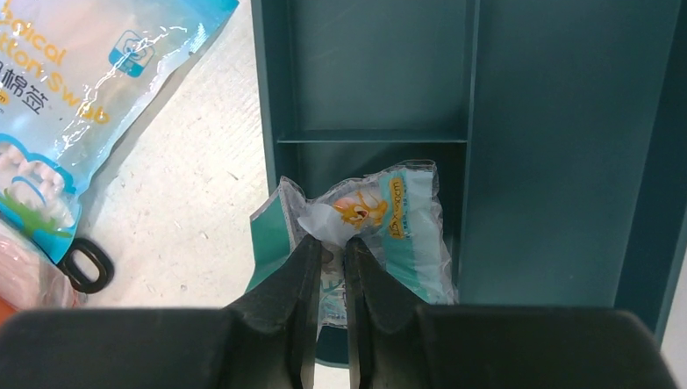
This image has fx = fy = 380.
**Question:** Please report the distance between the lens and the spot at (277,41). (Unit: centimeters) A rough figure will do. Use a full sentence.
**Answer:** In this image, the depth of the spot at (277,41) is roughly 15 centimetres.

**Question:** need distance the spot at (125,109) to the spot at (38,171)
(Unit: centimeters) A rough figure will do. Use a full sentence.
**Answer:** The vector from the spot at (125,109) to the spot at (38,171) has a length of 6 centimetres.

**Question:** From where the camera stands, is the spot at (623,75) or the spot at (232,154) closer? Use a full sentence.
**Answer:** Of the spot at (232,154) and the spot at (623,75), the one nearer the lens is the spot at (623,75).

**Question:** How far are the spot at (623,75) and the spot at (654,275) from each other, in centimeters? A rough figure will do. Use a full sentence.
**Answer:** The spot at (623,75) and the spot at (654,275) are 8 centimetres apart.

**Question:** Is the distance from the camera to the spot at (654,275) smaller than the distance from the camera to the spot at (38,171)?
**Answer:** Yes

